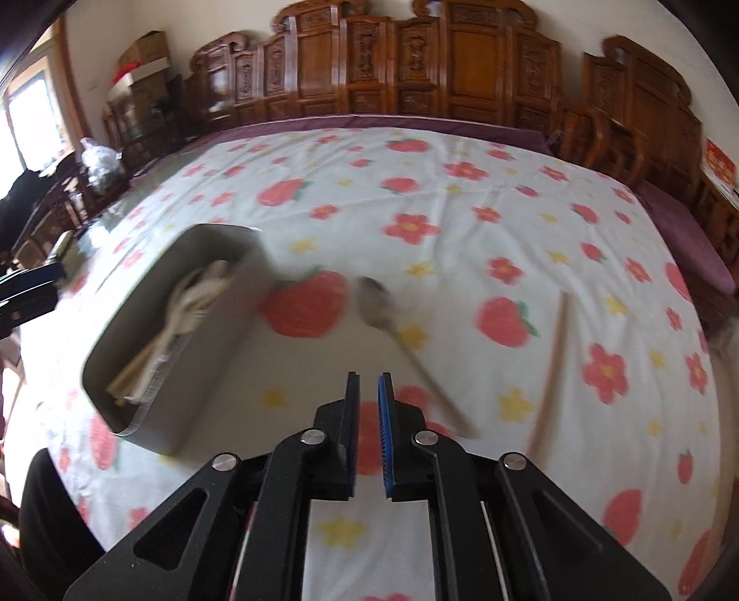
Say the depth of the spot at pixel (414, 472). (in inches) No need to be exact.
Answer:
3
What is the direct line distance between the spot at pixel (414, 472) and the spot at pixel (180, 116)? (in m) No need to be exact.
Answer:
2.13
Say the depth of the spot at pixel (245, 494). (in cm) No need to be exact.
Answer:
6
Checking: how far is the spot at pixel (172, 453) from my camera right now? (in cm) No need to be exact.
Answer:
16
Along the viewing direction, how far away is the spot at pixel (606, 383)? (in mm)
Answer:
166
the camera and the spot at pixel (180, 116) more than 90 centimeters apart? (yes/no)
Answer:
yes
